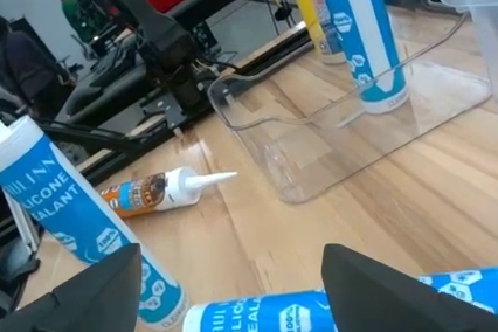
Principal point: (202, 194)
**Question:** camera frame is x right, y down, z forward. where is the white-capped blue cylinder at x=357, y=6, in millimeters?
**Answer:** (148, -178, 353)

**Question:** Quick one: the tube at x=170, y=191 relative to the gripper fingertips, in millimeters, axes x right, y down, z forward?
**Answer:** (-47, -25, 363)

